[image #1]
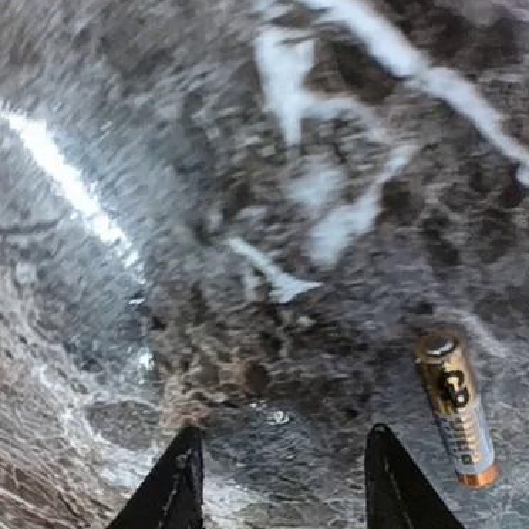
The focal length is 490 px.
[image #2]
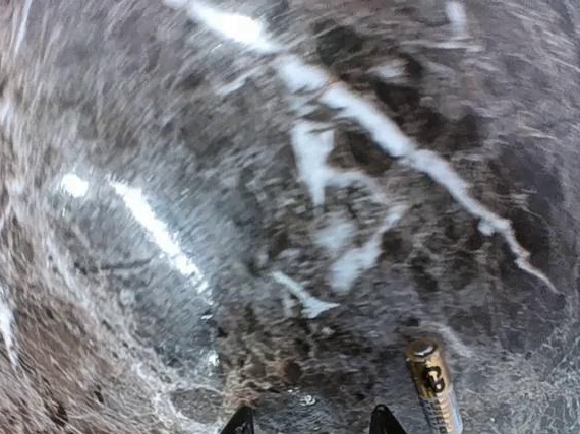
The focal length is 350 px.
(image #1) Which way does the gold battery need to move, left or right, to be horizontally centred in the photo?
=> left
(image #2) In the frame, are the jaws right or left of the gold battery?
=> left
